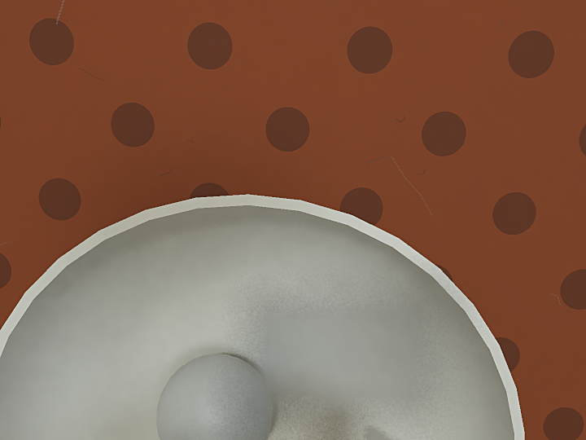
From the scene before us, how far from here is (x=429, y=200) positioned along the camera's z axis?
19.0 centimetres

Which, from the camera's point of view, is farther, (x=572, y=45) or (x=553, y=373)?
(x=553, y=373)

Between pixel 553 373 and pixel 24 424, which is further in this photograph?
pixel 553 373

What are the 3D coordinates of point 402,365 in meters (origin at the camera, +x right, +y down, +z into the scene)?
(0.040, 0.053, 0.189)

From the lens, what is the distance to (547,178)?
0.187 metres

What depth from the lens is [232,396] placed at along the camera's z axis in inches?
6.51

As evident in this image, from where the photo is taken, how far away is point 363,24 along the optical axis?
0.588ft

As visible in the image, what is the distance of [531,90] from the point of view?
0.597 feet

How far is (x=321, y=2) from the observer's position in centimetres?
17.8

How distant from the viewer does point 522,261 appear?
0.193 meters

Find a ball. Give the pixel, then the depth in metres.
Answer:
(215, 402), 0.163 metres

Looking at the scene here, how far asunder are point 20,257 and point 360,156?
0.134 meters

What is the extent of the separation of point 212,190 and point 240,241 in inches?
1.07

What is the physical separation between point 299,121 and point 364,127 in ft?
0.076

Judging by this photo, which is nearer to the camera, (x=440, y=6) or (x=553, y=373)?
(x=440, y=6)

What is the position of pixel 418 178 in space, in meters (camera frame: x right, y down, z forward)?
(0.046, -0.015, 0.188)

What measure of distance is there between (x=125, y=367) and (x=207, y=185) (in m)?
0.075

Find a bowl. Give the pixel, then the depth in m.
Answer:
[265, 305], 0.194 m

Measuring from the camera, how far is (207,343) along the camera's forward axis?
0.647 feet
